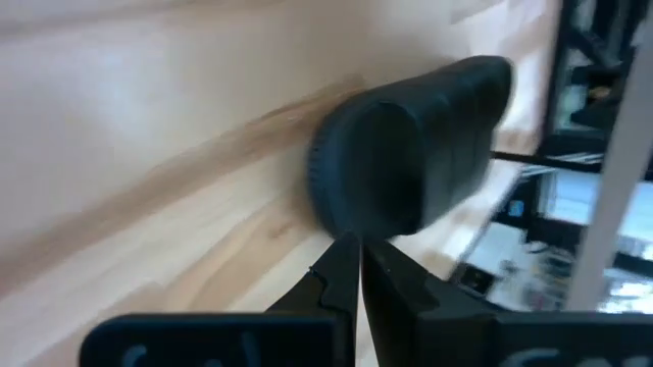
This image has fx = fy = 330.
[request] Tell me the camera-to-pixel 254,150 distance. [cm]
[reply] Maybe 17.2 cm.
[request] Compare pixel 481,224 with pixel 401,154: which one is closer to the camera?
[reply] The closer one is pixel 401,154.
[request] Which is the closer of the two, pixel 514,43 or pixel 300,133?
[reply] Pixel 300,133, it seems.
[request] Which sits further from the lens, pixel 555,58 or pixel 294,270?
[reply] Farther: pixel 555,58
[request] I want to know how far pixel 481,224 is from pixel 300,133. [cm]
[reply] Approximately 39.8 cm.
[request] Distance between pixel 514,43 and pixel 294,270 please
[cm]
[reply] Looks like 39.0 cm.
